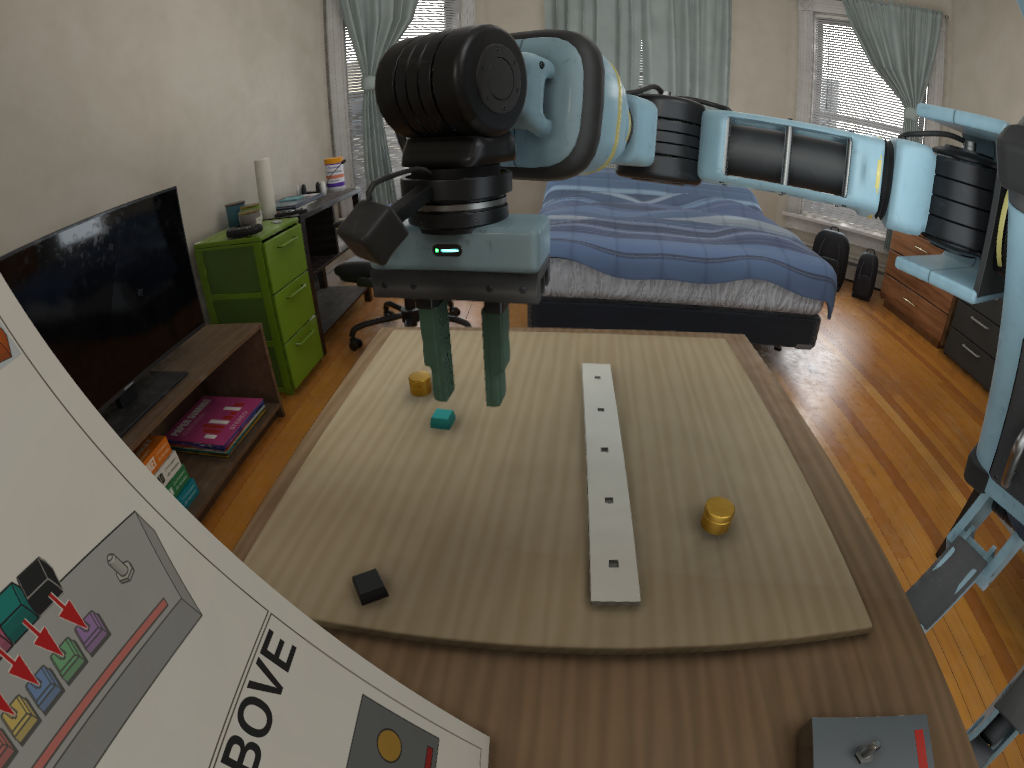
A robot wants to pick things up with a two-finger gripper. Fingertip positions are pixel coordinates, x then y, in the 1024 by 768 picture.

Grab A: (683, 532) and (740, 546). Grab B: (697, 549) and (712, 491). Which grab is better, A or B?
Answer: B

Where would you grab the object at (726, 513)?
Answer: [[687, 513], [744, 530]]

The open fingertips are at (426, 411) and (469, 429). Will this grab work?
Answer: Yes

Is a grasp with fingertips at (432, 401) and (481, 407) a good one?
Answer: No

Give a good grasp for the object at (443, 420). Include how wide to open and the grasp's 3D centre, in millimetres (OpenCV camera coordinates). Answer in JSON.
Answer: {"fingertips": [[435, 443], [444, 403]], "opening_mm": 64, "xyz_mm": [-64, 34, 452]}

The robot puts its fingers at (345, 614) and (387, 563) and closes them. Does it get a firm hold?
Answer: Yes

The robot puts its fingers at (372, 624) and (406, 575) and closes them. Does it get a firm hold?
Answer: No

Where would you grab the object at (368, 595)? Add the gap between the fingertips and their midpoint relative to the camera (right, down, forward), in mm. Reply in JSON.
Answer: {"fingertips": [[340, 600], [399, 579]], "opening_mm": 39, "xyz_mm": [-88, 127, 292]}

